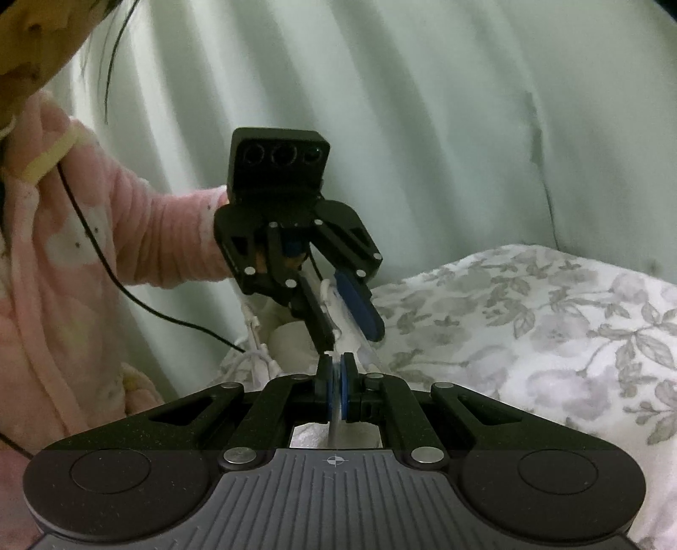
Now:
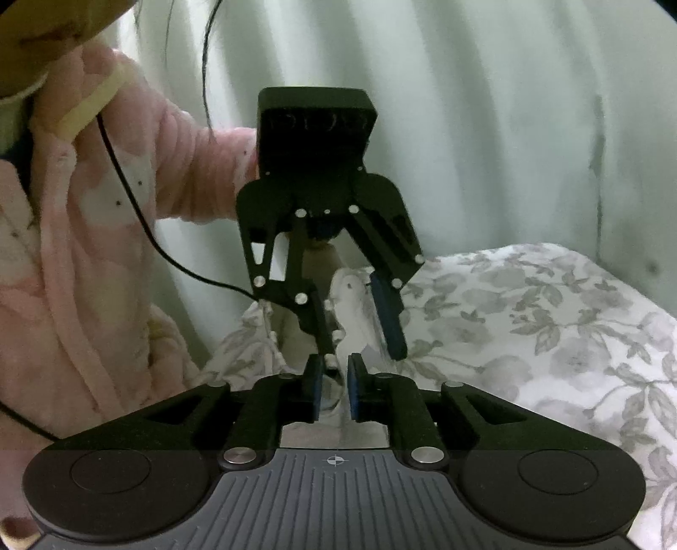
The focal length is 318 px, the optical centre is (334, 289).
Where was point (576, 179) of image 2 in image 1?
[521, 176]
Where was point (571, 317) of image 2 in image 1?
[542, 300]
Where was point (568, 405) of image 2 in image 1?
[560, 371]
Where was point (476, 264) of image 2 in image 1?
[441, 278]
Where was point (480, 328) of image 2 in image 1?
[457, 329]
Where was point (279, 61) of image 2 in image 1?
[226, 114]
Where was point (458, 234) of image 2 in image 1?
[418, 255]
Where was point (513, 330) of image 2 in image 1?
[489, 323]
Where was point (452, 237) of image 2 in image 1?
[413, 259]
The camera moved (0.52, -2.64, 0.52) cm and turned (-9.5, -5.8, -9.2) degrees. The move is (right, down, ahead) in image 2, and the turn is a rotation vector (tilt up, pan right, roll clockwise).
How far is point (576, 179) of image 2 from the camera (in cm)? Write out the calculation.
Same point in image 1: (521, 176)
Lens distortion: too large to triangulate
Estimated depth ≈ 34.0 cm
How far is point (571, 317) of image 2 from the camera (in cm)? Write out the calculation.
Same point in image 1: (542, 300)
Lens distortion: too large to triangulate
Estimated depth ≈ 26.8 cm
